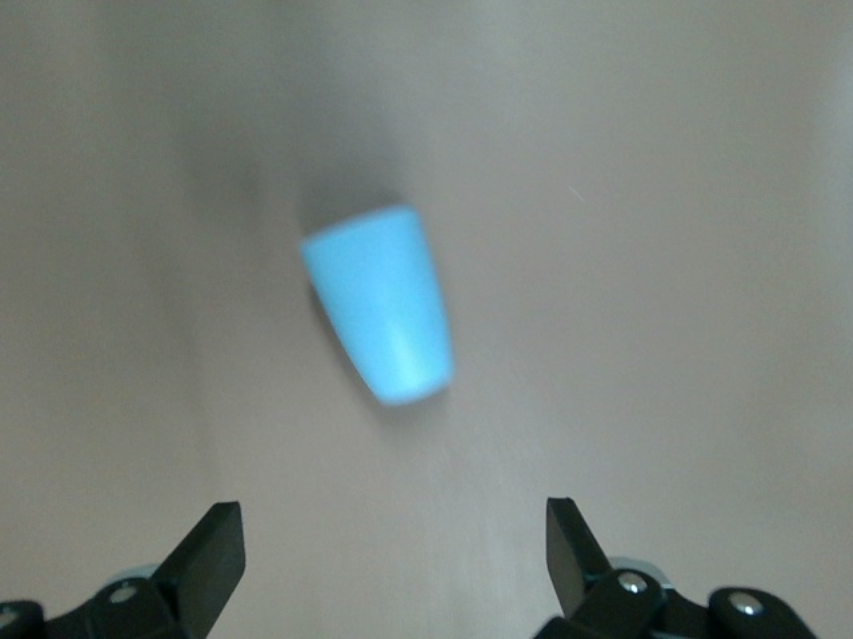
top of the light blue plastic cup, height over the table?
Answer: approx. 6.7 cm
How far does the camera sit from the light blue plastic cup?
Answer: approx. 28.2 cm
